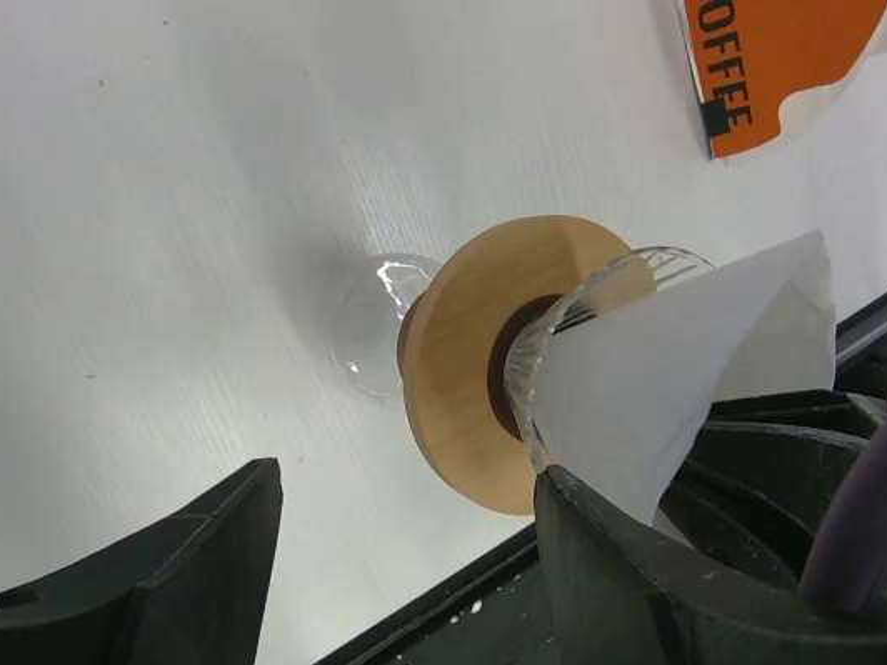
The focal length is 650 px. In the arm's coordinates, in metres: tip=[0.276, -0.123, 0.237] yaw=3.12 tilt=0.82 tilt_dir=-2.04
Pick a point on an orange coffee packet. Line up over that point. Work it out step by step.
Orange coffee packet: at (774, 50)
Going straight down, the gripper lands at: (233, 380)
Error right in the image ≈ 0.315 m
Error up in the image ≈ 0.190 m
Image right, in the arm's axes = (cos(yaw), sin(yaw)) = (cos(3.12), sin(3.12)) = (-1.000, 0.022)
Image up, in the arm's axes = (-sin(yaw), cos(yaw)) = (-0.022, -1.000)
Move = error right × image right + error up × image up = 0.315 × (-1.000, 0.022) + 0.190 × (-0.022, -1.000) = (-0.319, -0.183) m
Goal = tip + move = (0.276, -0.123) + (-0.319, -0.183) = (-0.043, -0.306) m
Distance to move = √((-0.319)² + (-0.183)²) = 0.368 m
Lined up already (within 0.02 m)? 0.368 ≥ 0.02, so no
